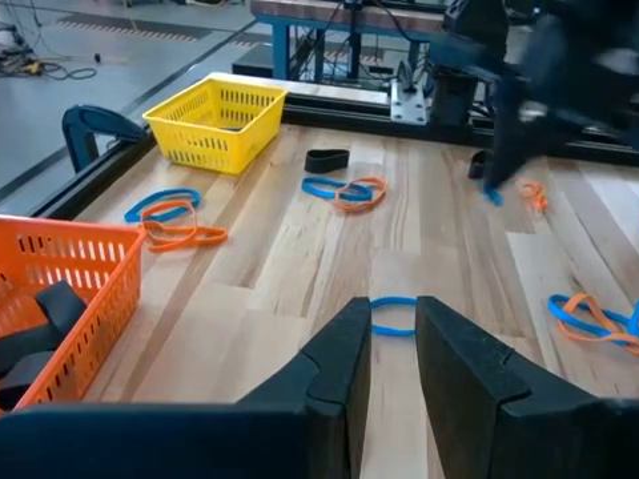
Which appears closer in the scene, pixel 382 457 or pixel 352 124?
pixel 382 457

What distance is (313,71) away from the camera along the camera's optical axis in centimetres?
257.0

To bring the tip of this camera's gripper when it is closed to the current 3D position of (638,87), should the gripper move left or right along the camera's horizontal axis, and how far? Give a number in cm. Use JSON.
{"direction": "right", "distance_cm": 16.3}

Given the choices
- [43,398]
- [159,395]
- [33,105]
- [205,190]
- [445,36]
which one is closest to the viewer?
[43,398]

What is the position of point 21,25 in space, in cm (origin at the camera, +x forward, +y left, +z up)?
(401.5, 259.5, 187.4)

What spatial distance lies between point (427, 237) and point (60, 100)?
3.19m

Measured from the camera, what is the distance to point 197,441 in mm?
36

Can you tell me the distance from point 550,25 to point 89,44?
4432 millimetres

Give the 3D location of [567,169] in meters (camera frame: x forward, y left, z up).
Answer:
(0.540, -0.328, 0.092)

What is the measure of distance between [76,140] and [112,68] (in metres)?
3.39

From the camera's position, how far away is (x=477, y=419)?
2.53 inches

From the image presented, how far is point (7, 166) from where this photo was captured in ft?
7.22

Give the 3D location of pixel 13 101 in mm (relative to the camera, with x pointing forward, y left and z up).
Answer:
(2851, 1894, 858)

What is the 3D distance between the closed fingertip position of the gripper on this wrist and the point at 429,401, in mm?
24

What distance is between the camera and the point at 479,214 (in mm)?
446

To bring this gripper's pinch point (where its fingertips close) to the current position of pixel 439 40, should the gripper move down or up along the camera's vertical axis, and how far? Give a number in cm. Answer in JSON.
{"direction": "up", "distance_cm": 16.2}

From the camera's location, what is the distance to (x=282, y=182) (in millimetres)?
481

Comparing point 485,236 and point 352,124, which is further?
point 352,124

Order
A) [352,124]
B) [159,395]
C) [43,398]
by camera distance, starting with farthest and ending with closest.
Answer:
[352,124] → [159,395] → [43,398]

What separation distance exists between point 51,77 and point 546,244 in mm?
3688

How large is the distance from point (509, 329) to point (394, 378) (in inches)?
4.14

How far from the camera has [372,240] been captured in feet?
1.32

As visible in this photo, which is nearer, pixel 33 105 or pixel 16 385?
pixel 16 385

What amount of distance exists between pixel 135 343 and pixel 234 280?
87 mm

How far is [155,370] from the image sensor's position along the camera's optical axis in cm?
28.5

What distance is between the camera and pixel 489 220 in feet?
1.44

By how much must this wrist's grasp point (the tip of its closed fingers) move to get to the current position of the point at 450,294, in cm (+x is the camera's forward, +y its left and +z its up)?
(23.9, -8.8, -2.6)
